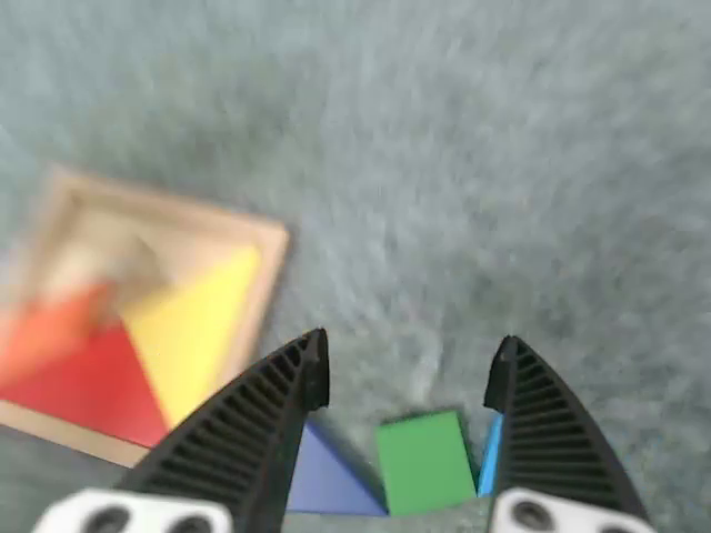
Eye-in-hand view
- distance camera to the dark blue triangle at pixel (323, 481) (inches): 8.8
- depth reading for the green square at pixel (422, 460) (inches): 8.7
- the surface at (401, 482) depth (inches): 8.6
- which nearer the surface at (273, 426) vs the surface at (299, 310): surface at (273, 426)
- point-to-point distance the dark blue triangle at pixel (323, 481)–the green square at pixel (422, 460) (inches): 1.8
